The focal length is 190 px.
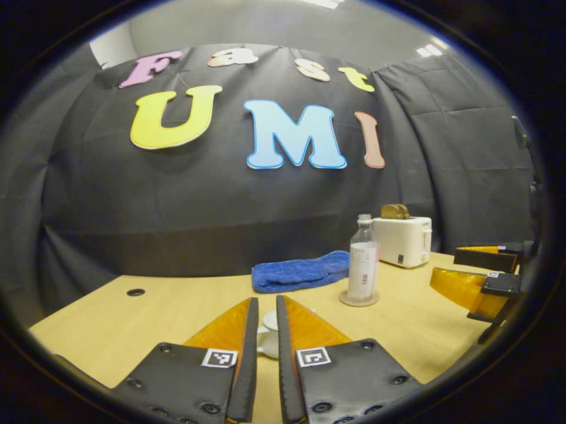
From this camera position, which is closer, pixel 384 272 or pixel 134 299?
pixel 134 299

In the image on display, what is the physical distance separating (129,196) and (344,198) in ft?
2.471

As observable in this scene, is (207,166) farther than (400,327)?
Yes

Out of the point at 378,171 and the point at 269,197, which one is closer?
the point at 269,197

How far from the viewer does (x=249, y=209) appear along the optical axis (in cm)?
58.3

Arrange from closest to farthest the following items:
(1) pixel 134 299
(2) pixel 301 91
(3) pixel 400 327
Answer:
(3) pixel 400 327 → (1) pixel 134 299 → (2) pixel 301 91

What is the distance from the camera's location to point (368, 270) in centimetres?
32.5

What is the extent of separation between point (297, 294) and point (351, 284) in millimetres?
145

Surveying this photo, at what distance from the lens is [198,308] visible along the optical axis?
33.6cm

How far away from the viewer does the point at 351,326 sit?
253 mm

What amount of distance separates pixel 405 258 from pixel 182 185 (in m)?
0.748

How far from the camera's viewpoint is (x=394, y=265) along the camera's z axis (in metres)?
0.537

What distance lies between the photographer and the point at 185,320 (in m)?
0.275

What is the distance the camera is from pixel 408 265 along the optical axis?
0.474 meters

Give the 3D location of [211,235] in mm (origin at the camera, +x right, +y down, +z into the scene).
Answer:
(-221, 84, 549)

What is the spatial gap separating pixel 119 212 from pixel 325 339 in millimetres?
670

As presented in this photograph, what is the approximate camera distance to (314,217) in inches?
25.40

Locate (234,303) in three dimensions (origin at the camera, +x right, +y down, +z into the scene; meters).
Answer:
(-0.108, 0.242, 0.379)

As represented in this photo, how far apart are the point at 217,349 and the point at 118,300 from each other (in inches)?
18.74

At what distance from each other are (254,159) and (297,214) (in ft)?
0.824

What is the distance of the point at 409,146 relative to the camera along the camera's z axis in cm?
80.3

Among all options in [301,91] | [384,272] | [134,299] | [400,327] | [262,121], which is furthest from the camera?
[301,91]

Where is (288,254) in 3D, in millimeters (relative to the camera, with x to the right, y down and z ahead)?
(19, 162, 624)
